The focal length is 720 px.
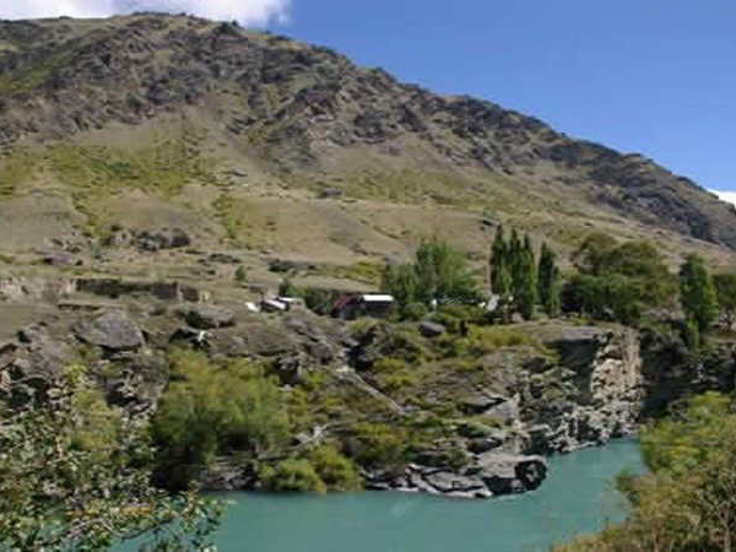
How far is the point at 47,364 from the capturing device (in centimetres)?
4187

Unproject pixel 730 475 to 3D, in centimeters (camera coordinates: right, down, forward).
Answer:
(552, 304, 1113)

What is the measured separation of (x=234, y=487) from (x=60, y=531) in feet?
112

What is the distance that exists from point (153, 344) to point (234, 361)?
5828 mm

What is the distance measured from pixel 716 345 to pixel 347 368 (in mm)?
37612

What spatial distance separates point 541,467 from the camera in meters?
44.3

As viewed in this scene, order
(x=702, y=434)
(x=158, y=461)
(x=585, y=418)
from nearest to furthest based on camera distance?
(x=702, y=434) < (x=158, y=461) < (x=585, y=418)

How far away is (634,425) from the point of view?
65523 millimetres

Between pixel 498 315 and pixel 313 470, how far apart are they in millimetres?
29420

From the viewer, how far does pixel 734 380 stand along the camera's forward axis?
218ft

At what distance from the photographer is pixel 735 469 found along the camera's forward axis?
11.6 metres

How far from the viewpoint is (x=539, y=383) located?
5518 cm

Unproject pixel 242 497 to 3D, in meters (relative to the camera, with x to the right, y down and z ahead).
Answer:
(-6.88, 12.10, 39.12)

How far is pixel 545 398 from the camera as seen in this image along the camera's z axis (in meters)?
54.7

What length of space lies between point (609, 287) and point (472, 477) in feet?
119

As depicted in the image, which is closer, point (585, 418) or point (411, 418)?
point (411, 418)

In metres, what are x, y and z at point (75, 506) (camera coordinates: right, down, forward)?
(-3.67, 2.88, 8.91)

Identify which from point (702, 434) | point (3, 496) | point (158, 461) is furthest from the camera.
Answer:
point (158, 461)

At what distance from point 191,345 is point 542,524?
1043 inches

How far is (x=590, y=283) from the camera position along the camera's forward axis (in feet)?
240

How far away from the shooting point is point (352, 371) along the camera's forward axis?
5465 centimetres

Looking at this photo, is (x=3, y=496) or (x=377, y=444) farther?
(x=377, y=444)

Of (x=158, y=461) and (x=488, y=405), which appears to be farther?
(x=488, y=405)
